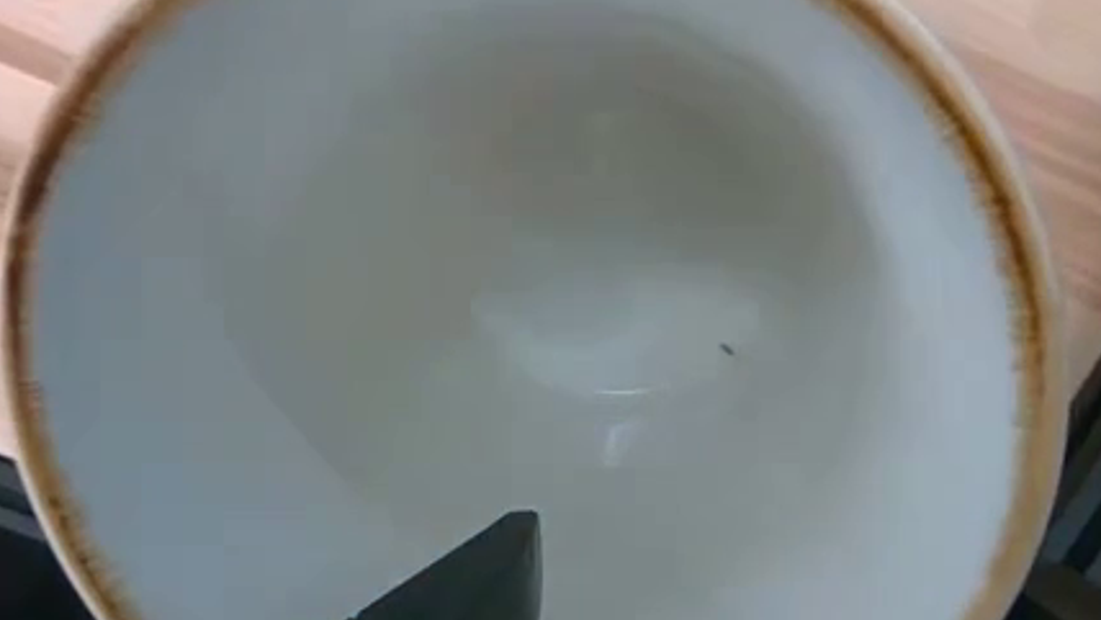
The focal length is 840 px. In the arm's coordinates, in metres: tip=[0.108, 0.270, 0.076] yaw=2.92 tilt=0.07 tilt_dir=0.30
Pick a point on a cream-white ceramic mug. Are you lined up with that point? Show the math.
Cream-white ceramic mug: at (649, 312)
Spot straight below the gripper: (710, 327)
Gap right in the picture ~ -0.012 m
Gap up in the picture ~ 0.014 m
Picture right, in the arm's axes = (cos(yaw), sin(yaw)) = (cos(2.92), sin(2.92)) = (-0.976, 0.220)
Picture up, in the arm's axes = (-sin(yaw), cos(yaw)) = (-0.220, -0.976)
Move = gap right * picture right + gap up * picture up = -0.012 * (-0.976, 0.220) + 0.014 * (-0.220, -0.976) = (0.009, -0.016) m
Target = tip + move = (0.108, 0.270) + (0.009, -0.016) = (0.117, 0.254) m
Distance to move = sqrt(0.009**2 + (-0.016)**2) = 0.018 m
Lined up (within 0.02 m)? 0.018 < 0.02, so yes
